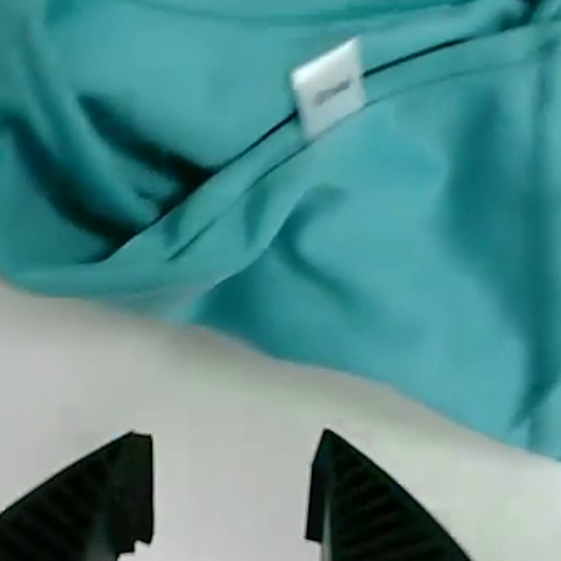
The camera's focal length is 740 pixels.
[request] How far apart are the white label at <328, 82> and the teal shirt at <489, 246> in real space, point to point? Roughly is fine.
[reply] The distance is about 46 mm.
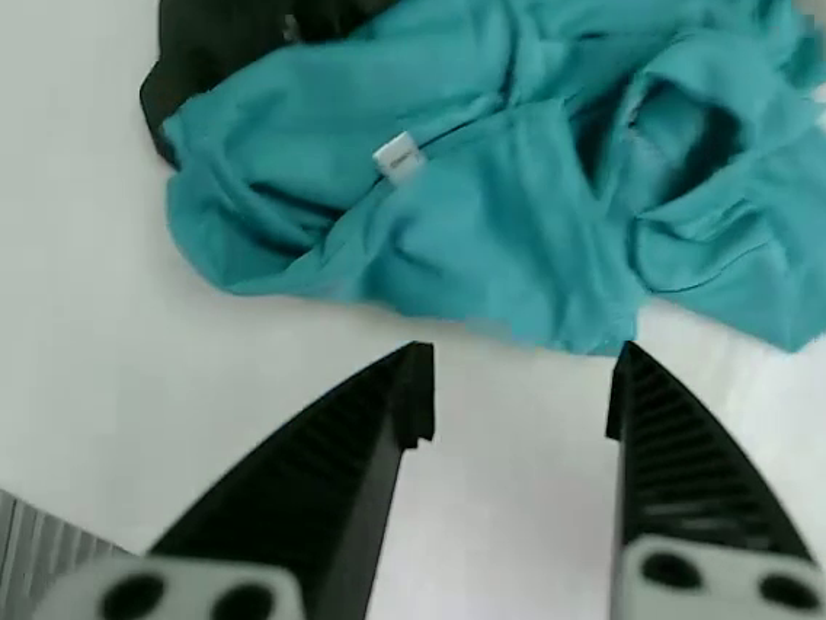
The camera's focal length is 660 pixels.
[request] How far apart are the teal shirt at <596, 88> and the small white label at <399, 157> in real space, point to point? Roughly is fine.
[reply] The distance is about 71 mm.
